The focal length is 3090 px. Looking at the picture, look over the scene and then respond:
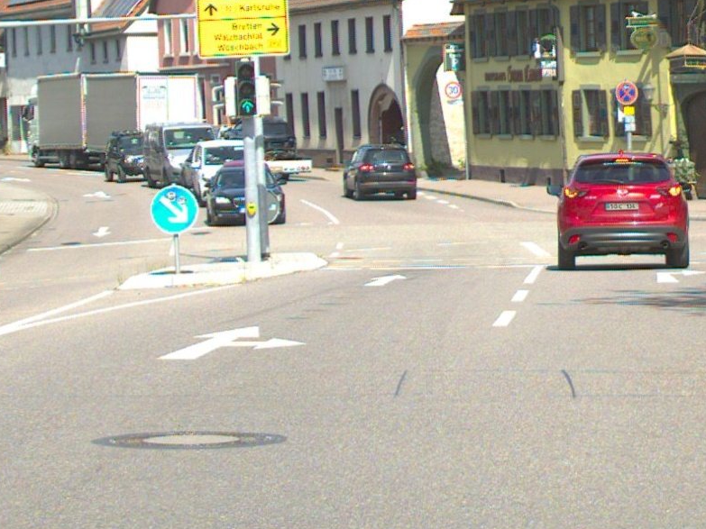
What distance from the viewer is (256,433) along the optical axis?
48.8 feet

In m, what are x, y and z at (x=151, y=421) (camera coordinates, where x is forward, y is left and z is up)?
(15.17, 0.98, -0.76)

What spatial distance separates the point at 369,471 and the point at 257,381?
17.4ft

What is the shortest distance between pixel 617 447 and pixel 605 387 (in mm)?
3525

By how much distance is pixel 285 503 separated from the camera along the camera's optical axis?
38.4ft

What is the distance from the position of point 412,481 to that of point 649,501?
1.18 meters

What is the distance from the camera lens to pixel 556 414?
15.5 metres

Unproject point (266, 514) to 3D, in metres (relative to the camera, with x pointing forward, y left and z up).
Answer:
(11.34, 0.31, -0.90)

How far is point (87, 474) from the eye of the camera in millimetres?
12857

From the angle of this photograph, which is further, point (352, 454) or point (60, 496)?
point (352, 454)

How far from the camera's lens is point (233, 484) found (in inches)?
487

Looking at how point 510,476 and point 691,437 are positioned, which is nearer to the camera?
point 510,476

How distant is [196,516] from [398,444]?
2853 mm

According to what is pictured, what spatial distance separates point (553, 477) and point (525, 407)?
3.16m

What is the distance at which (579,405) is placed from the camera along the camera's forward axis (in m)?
16.1

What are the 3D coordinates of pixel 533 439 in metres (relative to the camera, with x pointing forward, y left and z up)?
(14.06, -0.82, -0.79)

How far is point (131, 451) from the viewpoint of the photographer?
1364 cm

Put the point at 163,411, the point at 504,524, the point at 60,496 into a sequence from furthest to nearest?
the point at 163,411 > the point at 60,496 > the point at 504,524

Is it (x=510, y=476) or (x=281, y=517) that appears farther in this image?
(x=510, y=476)

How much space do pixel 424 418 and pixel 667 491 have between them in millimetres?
3359

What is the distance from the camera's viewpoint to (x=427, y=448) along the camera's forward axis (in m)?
13.6

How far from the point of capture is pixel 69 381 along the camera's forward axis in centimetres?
1789

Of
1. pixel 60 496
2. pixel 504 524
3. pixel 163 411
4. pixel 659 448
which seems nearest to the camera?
pixel 504 524
